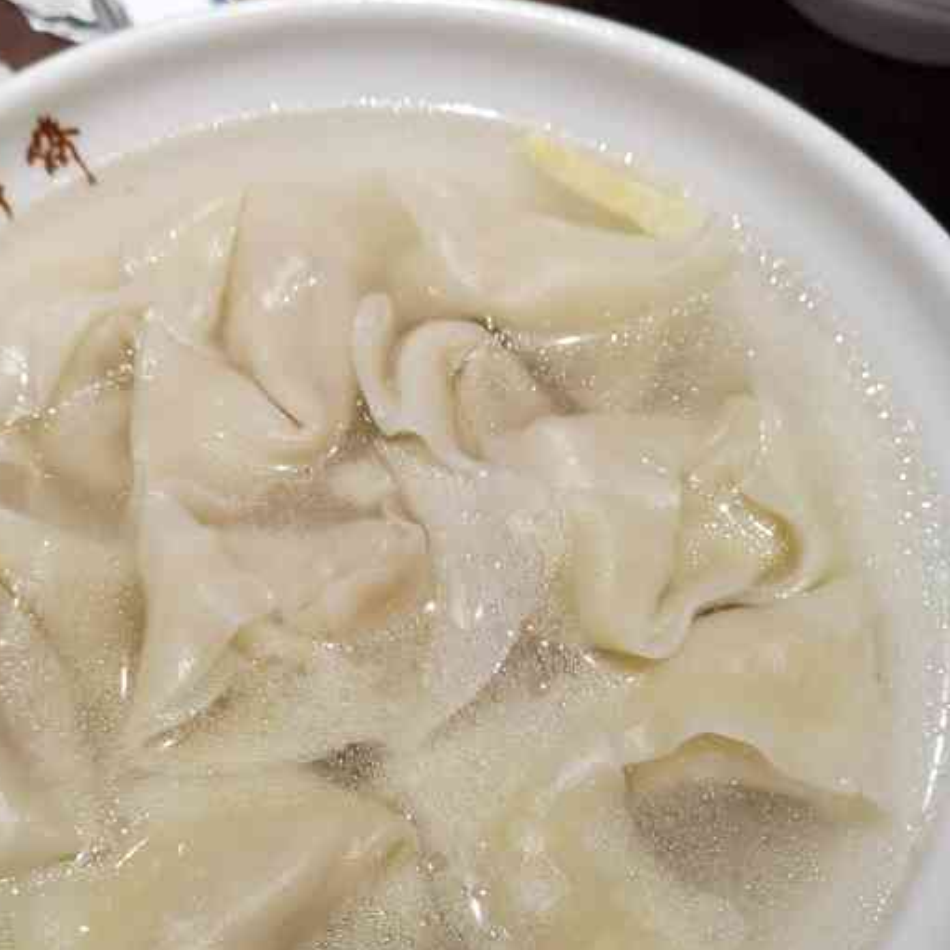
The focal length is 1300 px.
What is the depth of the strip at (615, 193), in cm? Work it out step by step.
Opposite edges: (528, 137), (699, 230)
Physical size ≈ 3.7 cm
Size in the image = √((699 - 528)² + (230 - 137)²) = 195 px
Distance from the camera = focal length × physical size / size in the image = 1300 × 3.7 / 195 = 24.7 cm
